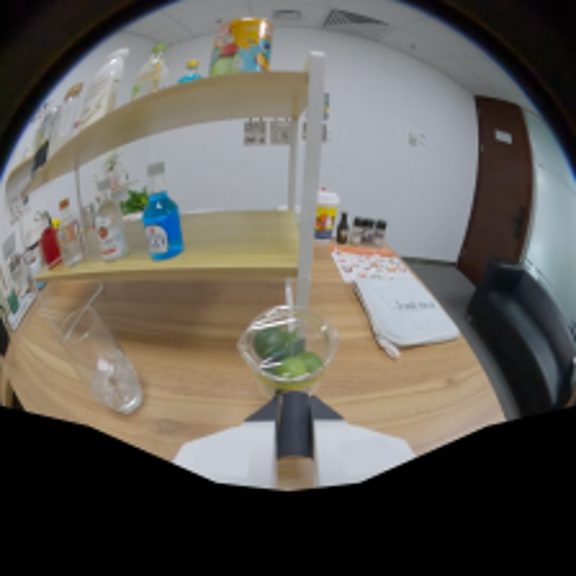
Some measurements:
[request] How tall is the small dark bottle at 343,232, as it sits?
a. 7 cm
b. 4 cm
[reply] a
